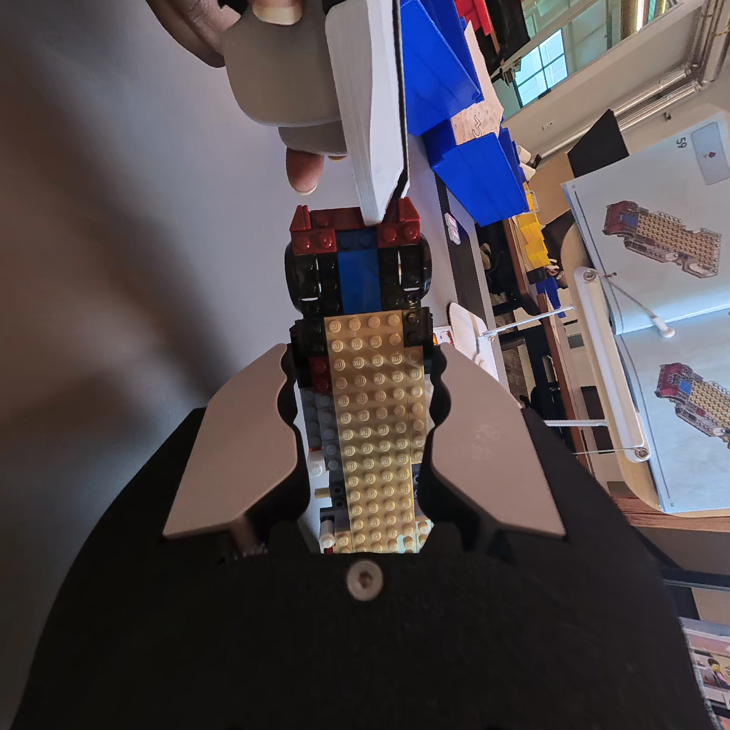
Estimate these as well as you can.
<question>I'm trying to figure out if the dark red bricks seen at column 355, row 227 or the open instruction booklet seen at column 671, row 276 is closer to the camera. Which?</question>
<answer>dark red bricks</answer>
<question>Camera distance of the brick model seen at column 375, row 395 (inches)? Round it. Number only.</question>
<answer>5</answer>
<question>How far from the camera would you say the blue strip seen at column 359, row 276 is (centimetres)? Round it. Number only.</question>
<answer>12</answer>
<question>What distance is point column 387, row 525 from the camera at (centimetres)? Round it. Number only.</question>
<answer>15</answer>
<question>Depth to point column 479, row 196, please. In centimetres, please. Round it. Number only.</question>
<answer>59</answer>
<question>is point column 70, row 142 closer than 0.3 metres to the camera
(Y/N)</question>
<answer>Y</answer>
